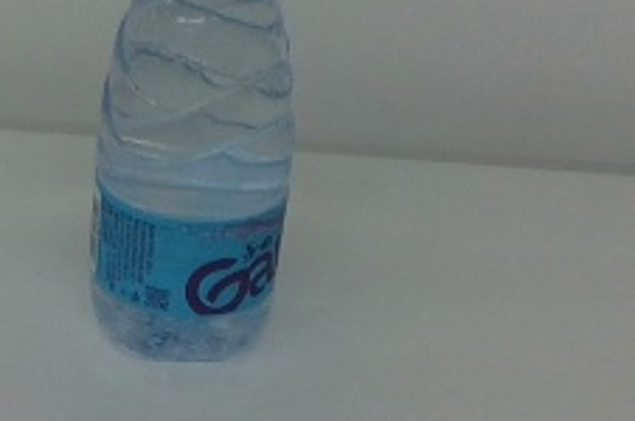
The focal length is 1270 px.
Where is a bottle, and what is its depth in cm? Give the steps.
Pixel: (195, 113)
Edges: (101, 108), (289, 116)
Apparent size = sqrt((289 - 101)^2 + (116 - 108)^2) = 188 px
Real size ≈ 6.0 cm
Depth = focal length * real size / apparent size = 1270 * 6.0 / 188 = 40.5 cm
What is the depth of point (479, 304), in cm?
51.0
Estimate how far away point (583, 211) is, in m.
0.60
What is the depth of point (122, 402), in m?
0.43
